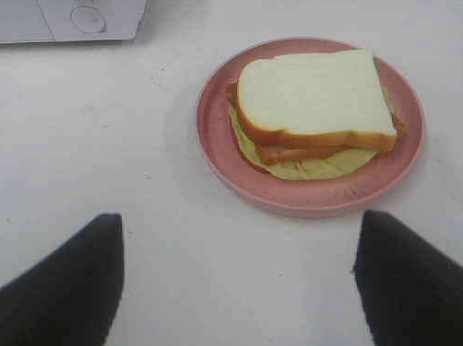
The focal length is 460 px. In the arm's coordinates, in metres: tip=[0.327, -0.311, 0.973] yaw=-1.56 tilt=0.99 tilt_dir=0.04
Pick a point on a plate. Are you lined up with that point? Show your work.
Plate: at (347, 193)
Going straight down, the gripper lands: below the image
Error right in the image ≈ 0.087 m
Error up in the image ≈ 0.138 m
Image right, in the arm's axes = (cos(yaw), sin(yaw)) = (cos(-1.56), sin(-1.56)) = (0.011, -1.000)
Image up, in the arm's axes = (-sin(yaw), cos(yaw)) = (1.000, 0.011)
Move = error right · image right + error up · image up = 0.087 · (0.011, -1.000) + 0.138 · (1.000, 0.011) = (0.139, -0.085) m
New position = tip + move = (0.327, -0.311) + (0.139, -0.085) = (0.466, -0.396) m
Distance to move = √(0.139² + (-0.085)²) = 0.163 m
Lined up (within 0.02 m)? 0.163 ≥ 0.02, so no
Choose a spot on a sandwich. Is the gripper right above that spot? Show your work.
Sandwich: at (312, 118)
Going straight down, the gripper lands: below the image
Error right in the image ≈ 0.059 m
Error up in the image ≈ 0.189 m
Image right, in the arm's axes = (cos(yaw), sin(yaw)) = (cos(-1.56), sin(-1.56)) = (0.011, -1.000)
Image up, in the arm's axes = (-sin(yaw), cos(yaw)) = (1.000, 0.011)
Move = error right · image right + error up · image up = 0.059 · (0.011, -1.000) + 0.189 · (1.000, 0.011) = (0.190, -0.057) m
New position = tip + move = (0.327, -0.311) + (0.190, -0.057) = (0.517, -0.368) m
Distance to move = √(0.190² + (-0.057)²) = 0.198 m
Lined up (within 0.02 m)? 0.198 ≥ 0.02, so no
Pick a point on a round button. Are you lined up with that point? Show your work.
Round button: at (87, 19)
Going straight down, the gripper lands: below the image
Error right in the image ≈ -0.167 m
Error up in the image ≈ 0.345 m
Image right, in the arm's axes = (cos(yaw), sin(yaw)) = (cos(-1.56), sin(-1.56)) = (0.011, -1.000)
Image up, in the arm's axes = (-sin(yaw), cos(yaw)) = (1.000, 0.011)
Move = error right · image right + error up · image up = -0.167 · (0.011, -1.000) + 0.345 · (1.000, 0.011) = (0.343, 0.171) m
New position = tip + move = (0.327, -0.311) + (0.343, 0.171) = (0.670, -0.140) m
Distance to move = √(0.343² + 0.171²) = 0.383 m
Lined up (within 0.02 m)? 0.383 ≥ 0.02, so no
